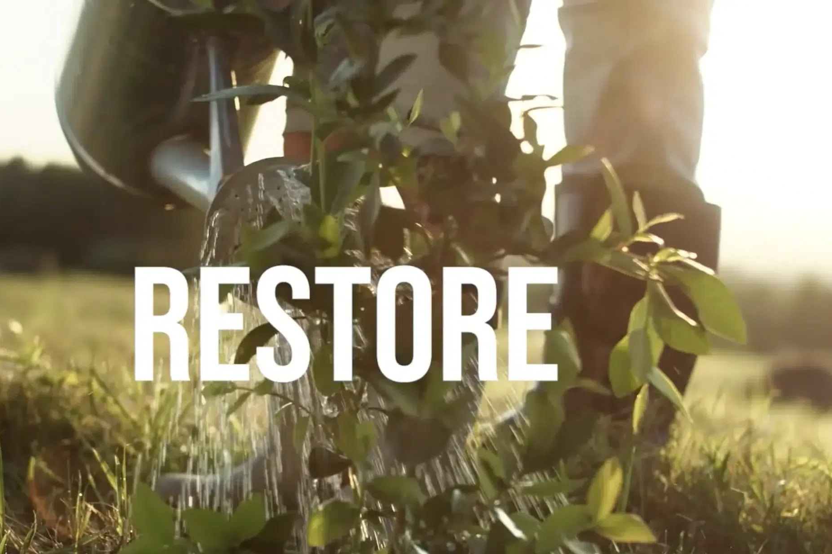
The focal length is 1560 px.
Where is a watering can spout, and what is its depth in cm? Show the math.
Pixel: (192, 155)
Opposite edges: (187, 202), (220, 40)
Size in pixels = √((220 - 187)² + (202 - 40)²) = 165 px
Physical size ≈ 15.8 cm
Distance = focal length · physical size / size in pixels = 1560 · 15.8 / 165 = 149.4 cm
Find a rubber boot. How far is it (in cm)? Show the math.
Pixel: (620, 296)
Opposite edges: (601, 413), (643, 190)
Size in pixels = √((643 - 601)² + (413 - 190)²) = 227 px
Physical size ≈ 23.0 cm
Distance = focal length · physical size / size in pixels = 1560 · 23.0 / 227 = 158.1 cm
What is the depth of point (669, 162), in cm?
160.3
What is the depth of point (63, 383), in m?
1.881
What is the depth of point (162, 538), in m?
1.053
